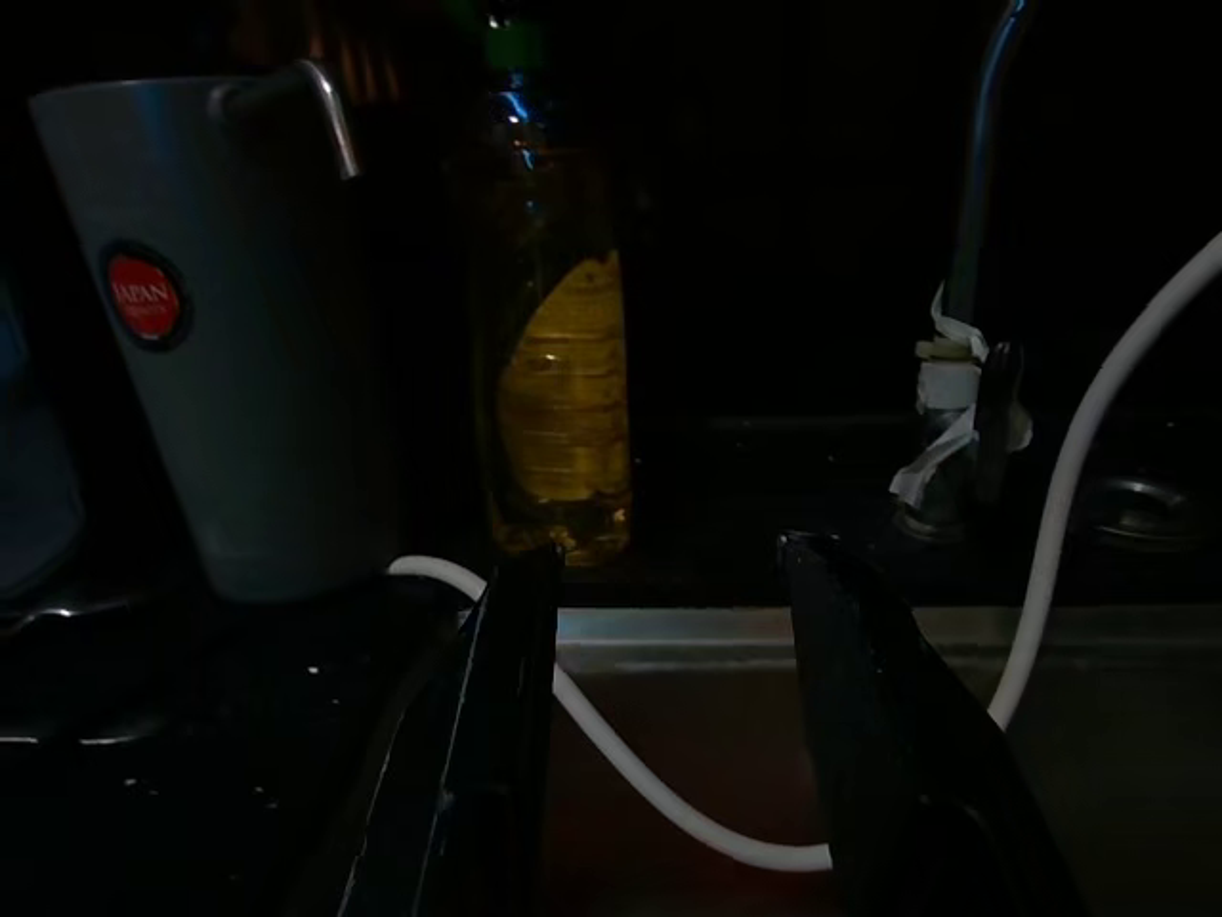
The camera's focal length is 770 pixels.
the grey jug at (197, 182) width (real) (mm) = 113
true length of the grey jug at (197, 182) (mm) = 235
